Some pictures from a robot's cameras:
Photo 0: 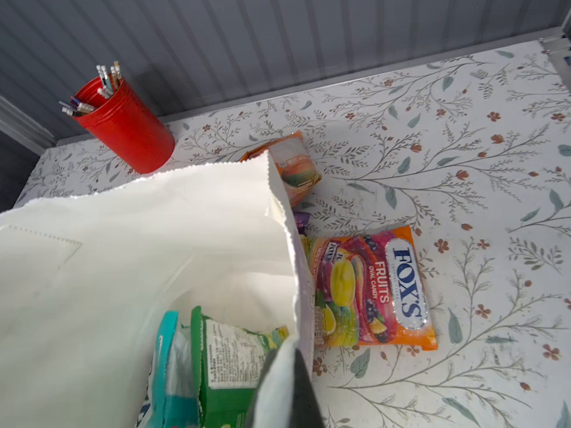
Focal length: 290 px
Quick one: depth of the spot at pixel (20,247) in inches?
6.0 inches
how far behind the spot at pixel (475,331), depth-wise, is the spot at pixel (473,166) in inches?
3.1 inches
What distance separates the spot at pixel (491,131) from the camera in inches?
16.1 inches
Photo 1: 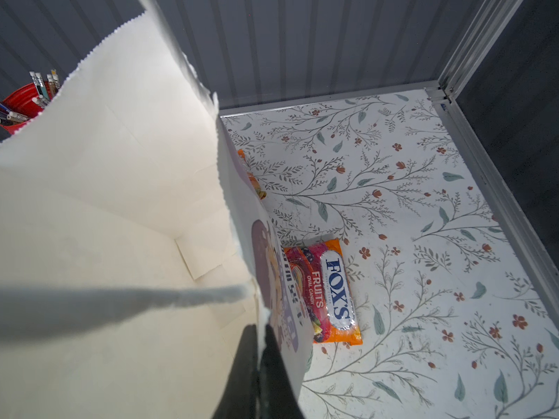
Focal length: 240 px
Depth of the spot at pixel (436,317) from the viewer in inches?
13.5 inches
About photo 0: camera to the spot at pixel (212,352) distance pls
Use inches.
10.0 inches
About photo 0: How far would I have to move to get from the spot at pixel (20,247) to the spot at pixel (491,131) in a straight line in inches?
20.7 inches
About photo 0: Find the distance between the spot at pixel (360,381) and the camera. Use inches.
13.0 inches
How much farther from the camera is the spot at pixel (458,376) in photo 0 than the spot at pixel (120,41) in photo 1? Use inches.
7.8 inches
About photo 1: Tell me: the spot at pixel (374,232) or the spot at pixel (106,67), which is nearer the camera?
The spot at pixel (106,67)
